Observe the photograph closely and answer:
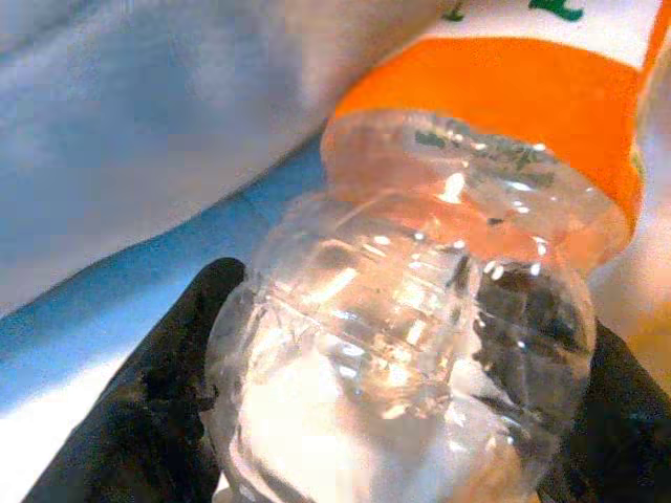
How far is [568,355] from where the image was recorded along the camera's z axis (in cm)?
6.4

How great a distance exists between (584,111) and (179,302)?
73 mm

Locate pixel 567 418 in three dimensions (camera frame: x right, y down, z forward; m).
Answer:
(0.036, 0.027, 0.065)

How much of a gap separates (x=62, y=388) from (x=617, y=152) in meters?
0.18

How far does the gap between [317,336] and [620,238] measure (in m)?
0.05

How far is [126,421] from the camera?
0.06m

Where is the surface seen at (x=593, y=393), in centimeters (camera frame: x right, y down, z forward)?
(4.1, 2.3, 6.6)

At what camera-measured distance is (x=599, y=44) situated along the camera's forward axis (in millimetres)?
66

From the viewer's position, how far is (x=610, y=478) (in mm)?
62

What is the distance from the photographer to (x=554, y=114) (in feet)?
0.20

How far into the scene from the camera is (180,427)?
0.210 feet

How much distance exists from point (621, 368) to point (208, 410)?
2.55 inches

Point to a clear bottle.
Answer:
(418, 315)

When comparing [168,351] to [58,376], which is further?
[58,376]

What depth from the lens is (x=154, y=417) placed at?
0.06 metres

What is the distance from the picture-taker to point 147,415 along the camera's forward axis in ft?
0.20

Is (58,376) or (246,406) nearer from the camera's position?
(246,406)
